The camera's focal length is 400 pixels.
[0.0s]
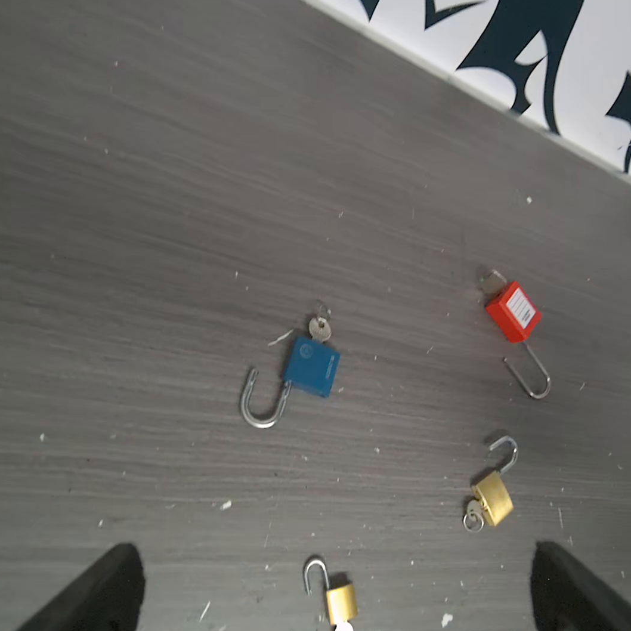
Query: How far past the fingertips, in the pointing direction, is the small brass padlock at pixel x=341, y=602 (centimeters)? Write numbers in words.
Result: Eleven centimetres
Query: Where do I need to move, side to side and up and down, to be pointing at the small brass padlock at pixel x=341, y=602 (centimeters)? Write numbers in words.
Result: Right: one centimetre / down: nineteen centimetres
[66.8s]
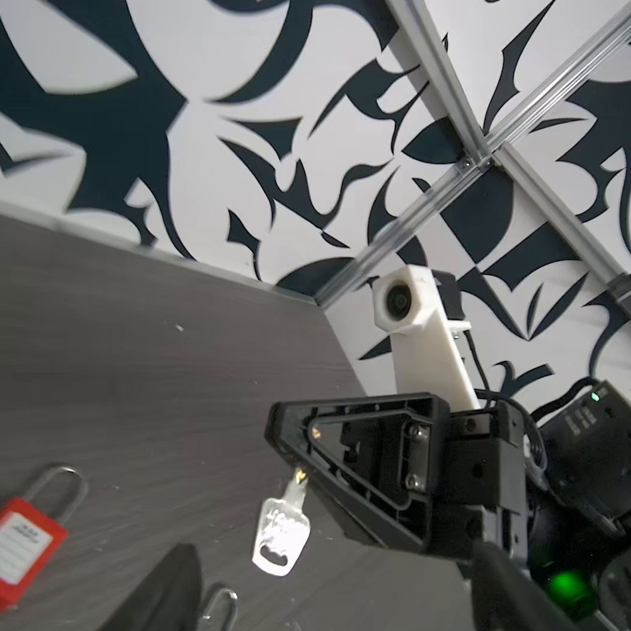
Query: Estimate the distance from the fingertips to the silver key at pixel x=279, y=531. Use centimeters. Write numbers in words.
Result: Six centimetres
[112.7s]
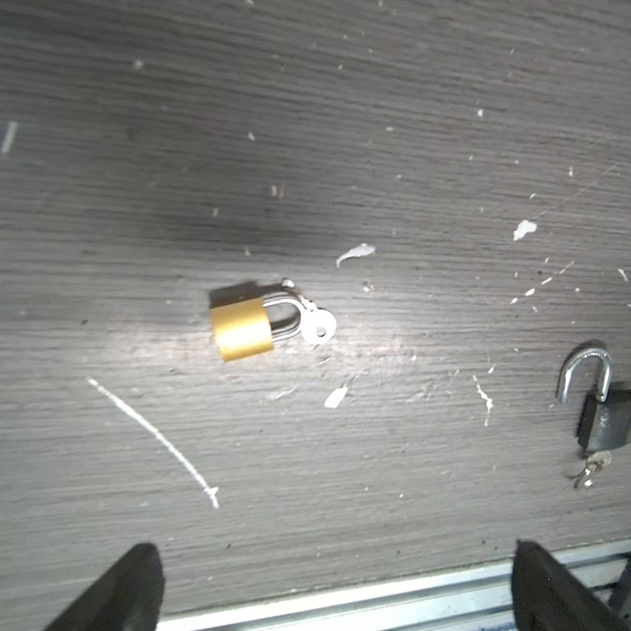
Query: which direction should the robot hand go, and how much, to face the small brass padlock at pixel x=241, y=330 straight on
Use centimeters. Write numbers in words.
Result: Left: three centimetres / up: three centimetres
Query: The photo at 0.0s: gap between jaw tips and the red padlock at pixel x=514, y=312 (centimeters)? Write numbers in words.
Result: Thirty-six centimetres
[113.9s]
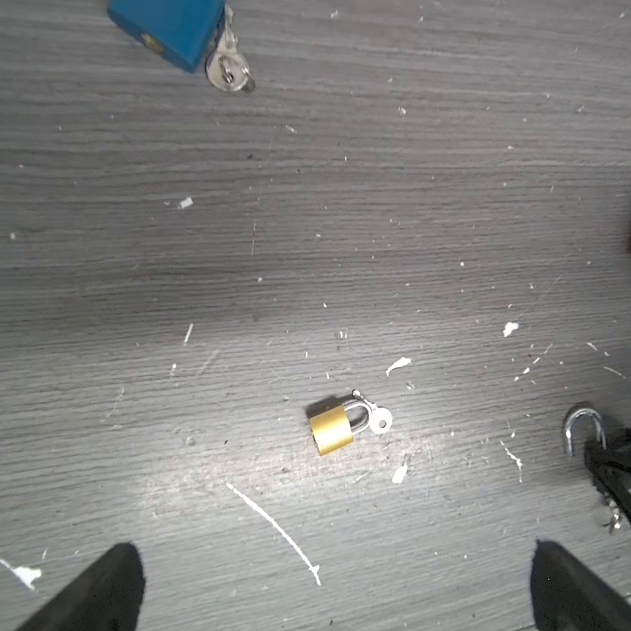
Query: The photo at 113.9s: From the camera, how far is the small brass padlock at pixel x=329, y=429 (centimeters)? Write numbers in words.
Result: Twenty-one centimetres
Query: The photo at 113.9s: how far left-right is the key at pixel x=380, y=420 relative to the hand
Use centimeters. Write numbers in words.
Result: Right: three centimetres
